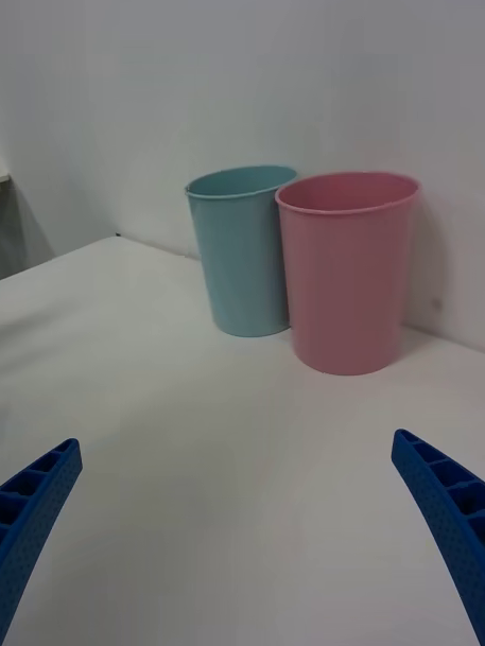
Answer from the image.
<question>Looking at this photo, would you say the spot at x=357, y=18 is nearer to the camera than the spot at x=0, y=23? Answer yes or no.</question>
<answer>Yes.</answer>
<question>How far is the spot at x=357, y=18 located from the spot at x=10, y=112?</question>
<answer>124.8 centimeters.</answer>
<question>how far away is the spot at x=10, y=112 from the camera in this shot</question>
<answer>131.0 centimeters.</answer>
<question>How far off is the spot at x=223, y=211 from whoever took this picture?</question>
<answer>53.8 centimeters.</answer>
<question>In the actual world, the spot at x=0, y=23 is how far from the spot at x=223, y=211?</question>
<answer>103.9 centimeters.</answer>
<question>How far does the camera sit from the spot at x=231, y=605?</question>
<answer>32.7 centimeters.</answer>
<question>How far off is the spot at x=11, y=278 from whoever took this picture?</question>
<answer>97.3 centimeters.</answer>
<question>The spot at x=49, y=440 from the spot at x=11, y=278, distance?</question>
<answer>61.4 centimeters.</answer>
